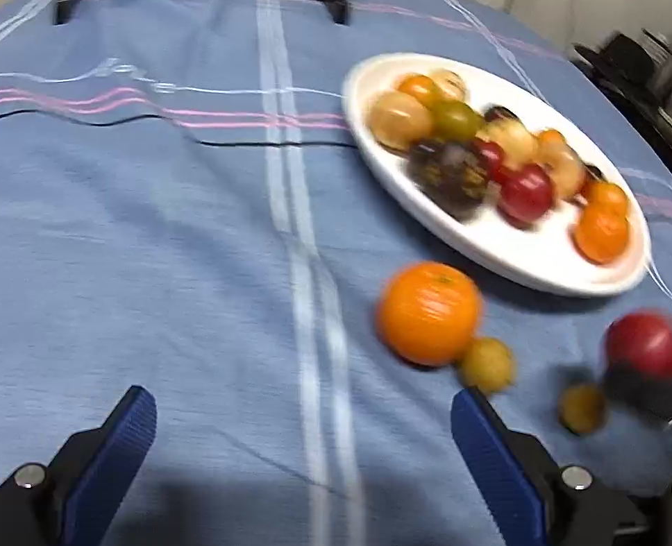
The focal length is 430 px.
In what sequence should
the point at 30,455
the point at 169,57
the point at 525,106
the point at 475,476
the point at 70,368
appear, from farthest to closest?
the point at 525,106, the point at 169,57, the point at 70,368, the point at 30,455, the point at 475,476

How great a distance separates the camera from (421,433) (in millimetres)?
166

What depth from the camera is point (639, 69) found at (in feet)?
3.147

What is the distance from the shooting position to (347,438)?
0.160 m

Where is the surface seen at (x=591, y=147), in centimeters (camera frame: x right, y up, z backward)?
(23.9, 11.5, -33.2)

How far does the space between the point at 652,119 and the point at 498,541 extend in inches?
48.19

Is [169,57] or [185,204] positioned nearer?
[185,204]

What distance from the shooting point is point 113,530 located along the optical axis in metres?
0.114

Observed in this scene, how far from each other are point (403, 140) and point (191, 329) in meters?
0.177

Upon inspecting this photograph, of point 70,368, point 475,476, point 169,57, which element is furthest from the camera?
point 169,57

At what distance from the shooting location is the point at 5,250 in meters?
0.167

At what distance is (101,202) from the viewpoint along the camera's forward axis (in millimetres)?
196

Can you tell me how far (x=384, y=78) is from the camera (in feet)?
1.006

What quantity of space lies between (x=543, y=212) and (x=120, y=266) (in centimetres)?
24.6

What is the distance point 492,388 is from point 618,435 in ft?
0.326

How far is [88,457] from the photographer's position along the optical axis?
0.073 metres

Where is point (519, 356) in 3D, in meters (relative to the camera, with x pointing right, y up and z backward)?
(0.096, -0.043, -0.206)

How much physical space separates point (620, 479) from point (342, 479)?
15.6cm

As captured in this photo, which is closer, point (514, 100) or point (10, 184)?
point (10, 184)

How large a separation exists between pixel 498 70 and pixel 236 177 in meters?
0.376

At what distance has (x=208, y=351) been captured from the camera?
16.9 cm

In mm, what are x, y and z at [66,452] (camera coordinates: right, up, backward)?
(-58, -39, -73)

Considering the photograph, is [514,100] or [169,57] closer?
[169,57]
